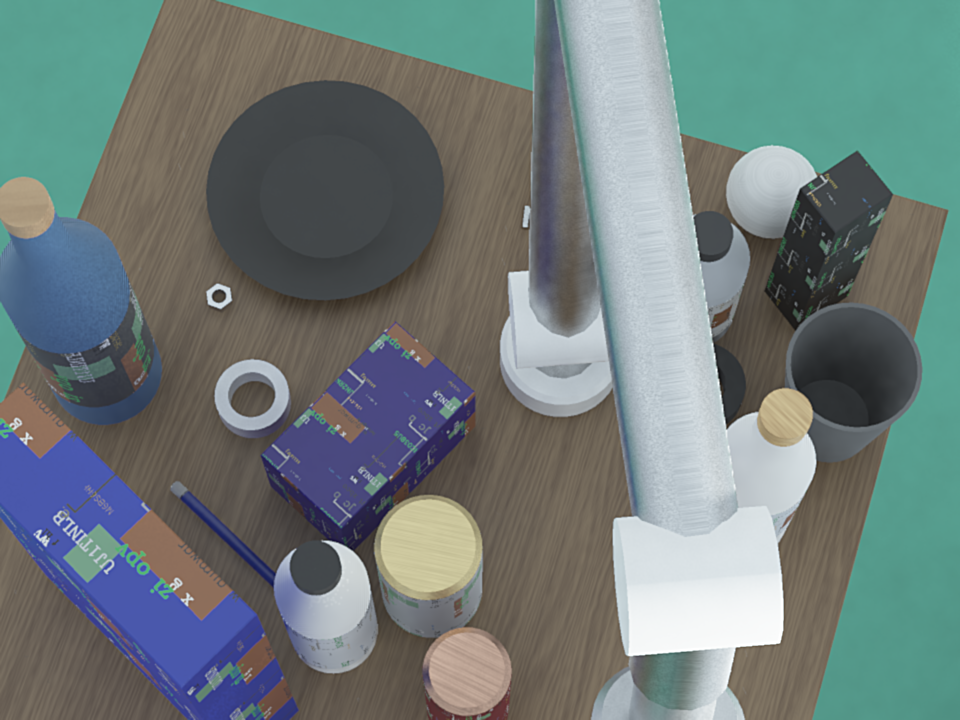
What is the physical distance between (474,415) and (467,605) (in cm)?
13.9

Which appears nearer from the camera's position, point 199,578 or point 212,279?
point 199,578

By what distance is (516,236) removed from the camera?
1574 millimetres

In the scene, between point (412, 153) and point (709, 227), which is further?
point (412, 153)

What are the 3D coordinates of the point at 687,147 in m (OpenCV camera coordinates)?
(0.147, -0.150, 1.596)

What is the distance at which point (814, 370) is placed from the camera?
1518mm

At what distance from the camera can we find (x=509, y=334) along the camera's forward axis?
59.60 inches

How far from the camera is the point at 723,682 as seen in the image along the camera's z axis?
104.9 cm

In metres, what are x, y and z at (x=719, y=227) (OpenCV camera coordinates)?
(0.151, -0.084, 1.428)

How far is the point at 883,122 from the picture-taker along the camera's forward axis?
2483 mm

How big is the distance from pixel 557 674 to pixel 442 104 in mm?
416

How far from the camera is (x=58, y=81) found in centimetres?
249.8

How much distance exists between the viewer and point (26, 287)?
1.33m

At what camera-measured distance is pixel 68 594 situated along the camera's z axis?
1.44 metres

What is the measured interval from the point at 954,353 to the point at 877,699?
38.3 centimetres

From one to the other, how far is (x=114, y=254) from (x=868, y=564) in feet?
3.86

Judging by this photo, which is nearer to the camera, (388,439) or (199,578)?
(199,578)
